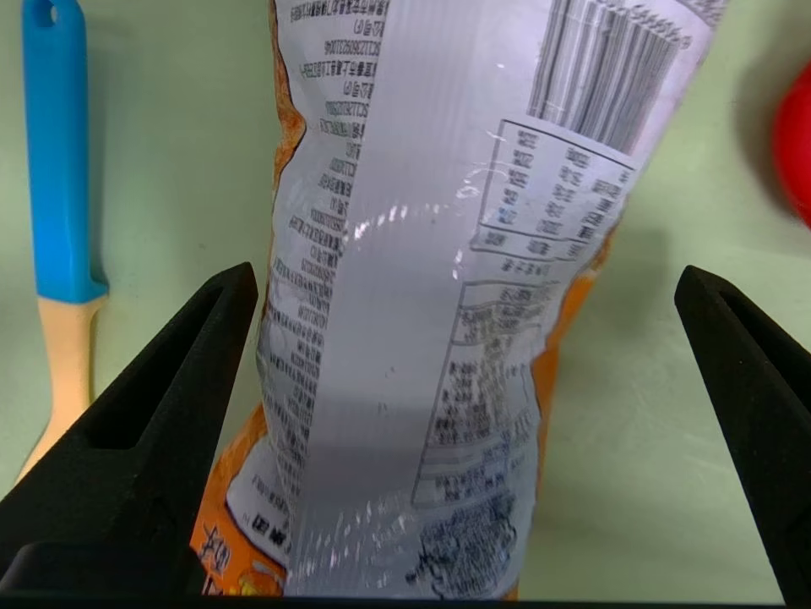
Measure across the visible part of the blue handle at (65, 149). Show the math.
Physical size ≈ 1.4 cm
Edge pixels: (28, 153), (87, 148)
Apparent size = √((87 - 28)² + (153 - 148)²) = 59 px
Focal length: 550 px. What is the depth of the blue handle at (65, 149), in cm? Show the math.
Depth = focal length × physical size / apparent size = 550 × 1.4 / 59 = 13.1 cm
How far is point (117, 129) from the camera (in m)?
0.150
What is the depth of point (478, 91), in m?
0.078
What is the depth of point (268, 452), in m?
0.114
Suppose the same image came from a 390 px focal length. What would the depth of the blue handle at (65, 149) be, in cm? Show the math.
Depth = focal length × physical size / apparent size = 390 × 1.4 / 59 = 9.3 cm
